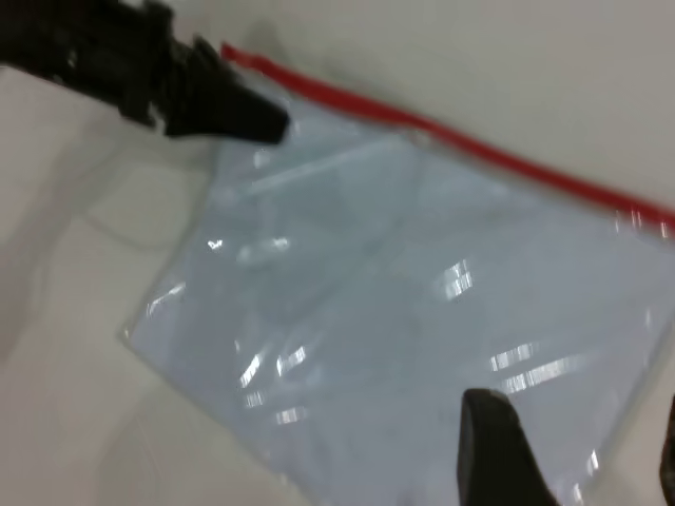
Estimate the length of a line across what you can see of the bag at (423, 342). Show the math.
Real size ≈ 28.2 cm
Opposite edges: (179, 247), (621, 420)
Size in pixels = √((621 − 179)² + (420 − 247)²) = 475 px
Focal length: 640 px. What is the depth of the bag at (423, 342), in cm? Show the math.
Depth = focal length × real size / size in pixels = 640 × 28.2 / 475 = 38.0 cm
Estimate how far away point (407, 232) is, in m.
0.367
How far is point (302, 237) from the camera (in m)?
0.394
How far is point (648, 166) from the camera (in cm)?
32.6
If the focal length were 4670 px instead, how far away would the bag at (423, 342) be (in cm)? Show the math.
Depth = focal length × real size / size in pixels = 4670 × 28.2 / 475 = 277.3 cm
